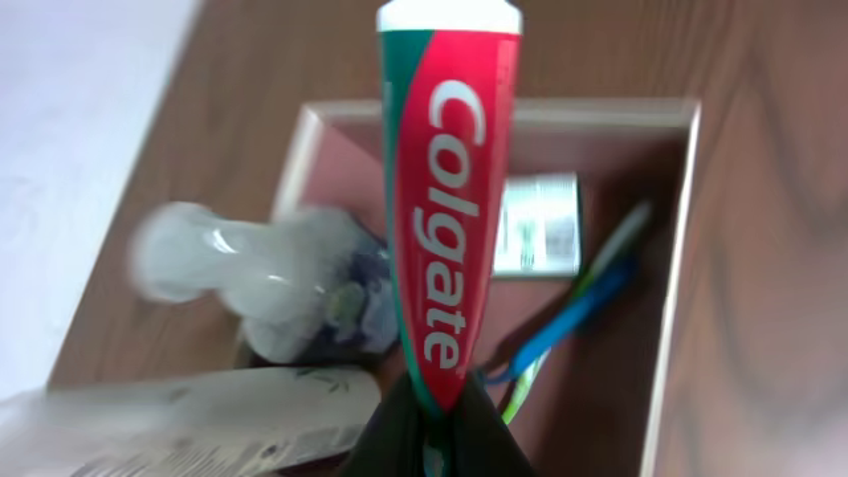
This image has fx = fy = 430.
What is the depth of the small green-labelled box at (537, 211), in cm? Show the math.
Real size: about 5.7 cm
Edges: (537, 175), (537, 277)
Size in the image = 277 - 175 = 102 px
Depth = focal length * real size / size in the image = 430 * 5.7 / 102 = 24.0 cm
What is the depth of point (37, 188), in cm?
39.0
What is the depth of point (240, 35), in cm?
42.9
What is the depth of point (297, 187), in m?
0.235
